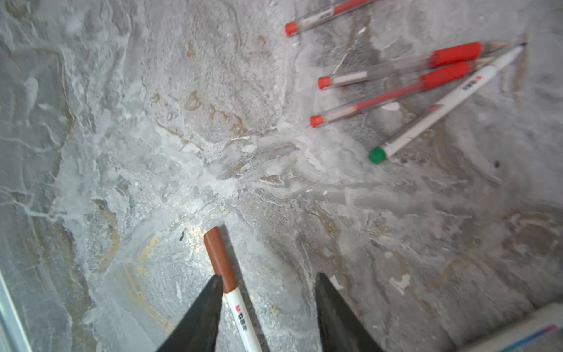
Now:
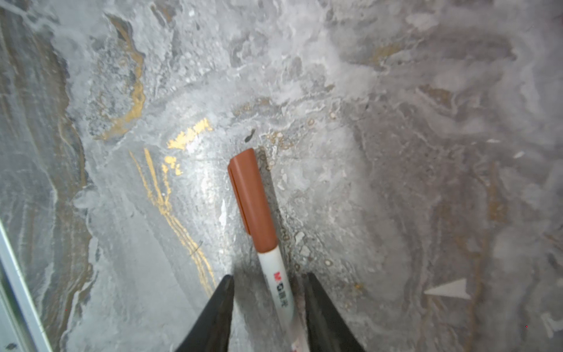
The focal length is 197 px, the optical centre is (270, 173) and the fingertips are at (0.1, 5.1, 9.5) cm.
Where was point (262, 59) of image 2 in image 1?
[177, 193]
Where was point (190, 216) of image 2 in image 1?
[158, 300]
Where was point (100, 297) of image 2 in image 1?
out of view
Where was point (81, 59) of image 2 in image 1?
[80, 228]
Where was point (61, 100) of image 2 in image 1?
[71, 255]
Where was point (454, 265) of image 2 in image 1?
[323, 269]
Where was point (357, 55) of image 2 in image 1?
[224, 174]
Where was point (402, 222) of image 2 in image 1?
[282, 254]
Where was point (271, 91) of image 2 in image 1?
[187, 208]
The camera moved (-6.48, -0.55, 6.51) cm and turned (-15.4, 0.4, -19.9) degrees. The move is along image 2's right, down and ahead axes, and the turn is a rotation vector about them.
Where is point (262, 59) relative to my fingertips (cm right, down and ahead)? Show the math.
Match in image 1: (177, 193)
Lens distortion: small
Corrected for the turn = (177, 193) rotated by (15.4, -0.4, 19.9) degrees = (180, 106)
Shift in x = 180 − 262 = -82 px
Pixels from centre = 180 − 270 = -90 px
Depth = (focal length × move right − pixels from centre × move ahead) ÷ shift = (197 × (-6.48) − (-90) × 6.51) ÷ (-82) = (-1276.56 − (-585.9)) ÷ (-82) = -690.66 ÷ (-82) = 8.4 cm
Right of the camera ≈ -0.3 cm
Down from the camera ≈ -4.6 cm
From the fingertips = (right, down, depth) − fingertips = (-0.3, -4.6, 8.4) − (0.1, 5.1, 9.5) = (-0.4, -9.7, -1.1) cm
Is that point where the fingertips would close? no
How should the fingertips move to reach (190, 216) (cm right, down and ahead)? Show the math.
Match in image 1: (158, 300)
Lens distortion: small
Corrected for the turn = (158, 300) rotated by (15.4, -0.4, 19.9) degrees = (142, 197)
Shift in x = 142 − 190 = -48 px
Pixels from centre = 142 − 270 = -128 px
Depth = (focal length × move right − pixels from centre × move ahead) ÷ shift = (197 × (-6.48) − (-128) × 6.51) ÷ (-48) = (-1276.56 − (-833.28)) ÷ (-48) = -443.28 ÷ (-48) = 9.2 cm
Right of the camera = (x − centre x) × depth ÷ focal length = (190 − 270) × 9.2 ÷ 197 = -3.7 cm
Down from the camera = (y − centre y) × depth ÷ focal length = (216 − 173) × 9.2 ÷ 197 = 2.0 cm
From the fingertips = (right, down, depth) − fingertips = (-3.7, 2.0, 9.2) − (0.1, 5.1, 9.5) = (-3.8, -3.1, -0.3) cm
Is that point where the fingertips would close? no
